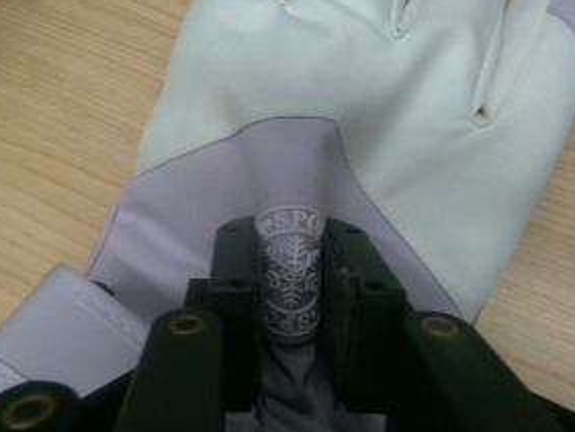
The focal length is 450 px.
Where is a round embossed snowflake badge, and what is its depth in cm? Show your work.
Pixel: (289, 224)
Opposite edges: (290, 205), (290, 342)
Apparent size = 342 - 205 = 137 px
True size ~ 2.9 cm
Depth = focal length * true size / apparent size = 450 * 2.9 / 137 = 9.5 cm
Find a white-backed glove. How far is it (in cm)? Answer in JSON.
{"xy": [371, 107], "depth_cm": 12.1}
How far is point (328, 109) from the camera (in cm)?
12.1
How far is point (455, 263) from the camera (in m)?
0.121
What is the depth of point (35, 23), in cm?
21.0
